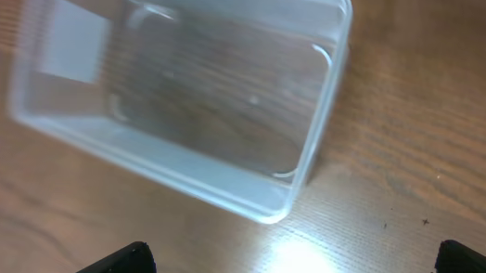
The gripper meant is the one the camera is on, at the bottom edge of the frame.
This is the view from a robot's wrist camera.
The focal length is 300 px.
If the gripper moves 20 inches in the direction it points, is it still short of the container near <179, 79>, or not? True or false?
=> False.
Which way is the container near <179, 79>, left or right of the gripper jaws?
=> Left.
